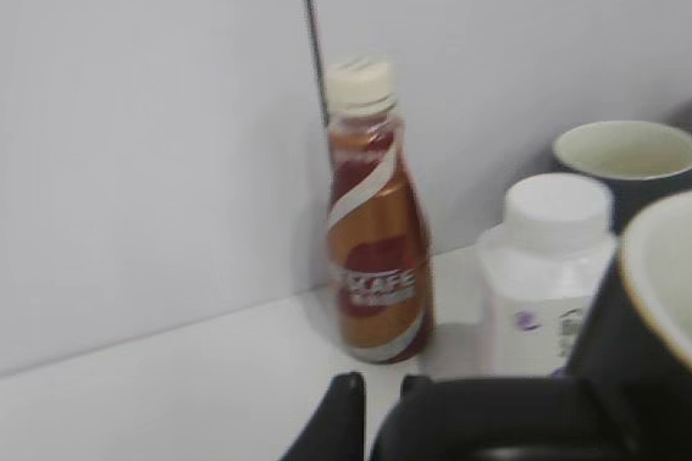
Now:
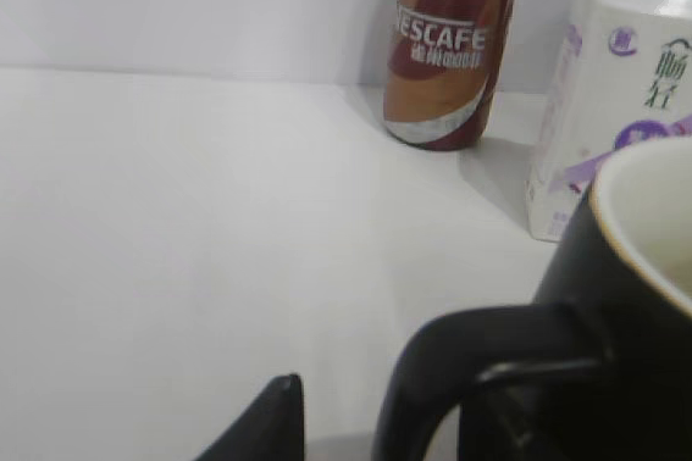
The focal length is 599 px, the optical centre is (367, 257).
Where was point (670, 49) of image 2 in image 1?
[567, 317]
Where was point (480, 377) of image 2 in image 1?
on the gripper
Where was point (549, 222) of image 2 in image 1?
hidden
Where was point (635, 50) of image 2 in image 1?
[537, 324]
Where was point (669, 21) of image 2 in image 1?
[559, 301]
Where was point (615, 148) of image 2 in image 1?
hidden
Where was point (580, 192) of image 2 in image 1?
hidden
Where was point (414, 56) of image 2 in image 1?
[356, 301]
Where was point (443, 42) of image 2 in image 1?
[378, 288]
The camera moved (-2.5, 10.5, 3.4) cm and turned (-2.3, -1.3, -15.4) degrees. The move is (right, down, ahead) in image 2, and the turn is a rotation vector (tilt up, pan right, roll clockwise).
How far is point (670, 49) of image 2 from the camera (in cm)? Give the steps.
Same point in image 1: (567, 317)
Lens distortion: small
Corrected for the turn = (567, 317) rotated by (2.3, 1.3, 15.4) degrees = (561, 346)
Disparity in y = 346 − 49 = 297 px
Pixels from centre = 346 − 257 = 89 px
Depth = (focal length × move down − pixels from centre × move ahead) ÷ disparity = (599 × 10.5 − 89 × 3.4) ÷ 297 = (6289.5 − 302.6) ÷ 297 = 5986.9 ÷ 297 = 20.2 cm
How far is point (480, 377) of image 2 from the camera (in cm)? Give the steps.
Same point in image 1: it moves with the camera, so can't triangulate
Depth ≈ 8.9 cm
